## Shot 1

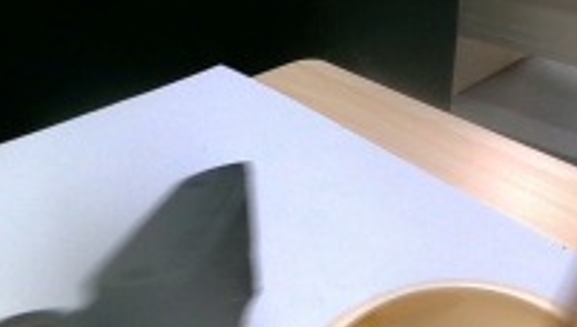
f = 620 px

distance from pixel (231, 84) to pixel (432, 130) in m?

0.189 metres

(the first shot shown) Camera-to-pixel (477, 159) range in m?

0.449 metres

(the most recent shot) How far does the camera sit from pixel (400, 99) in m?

0.556 metres

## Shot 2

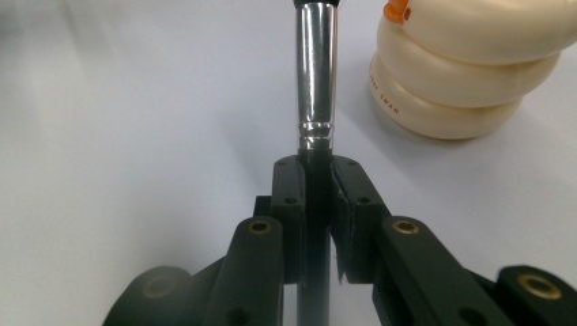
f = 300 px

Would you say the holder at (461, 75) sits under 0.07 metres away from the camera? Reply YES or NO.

NO

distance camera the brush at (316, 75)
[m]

0.085 metres

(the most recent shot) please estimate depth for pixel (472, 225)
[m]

0.175 metres

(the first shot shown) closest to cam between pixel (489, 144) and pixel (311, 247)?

Pixel (311, 247)

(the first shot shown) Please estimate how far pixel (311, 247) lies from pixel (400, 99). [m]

0.239 metres

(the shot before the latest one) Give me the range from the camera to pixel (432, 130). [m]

0.496 metres

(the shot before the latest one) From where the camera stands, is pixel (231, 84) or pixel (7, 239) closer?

Pixel (7, 239)

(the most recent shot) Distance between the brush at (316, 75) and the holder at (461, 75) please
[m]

0.114 metres

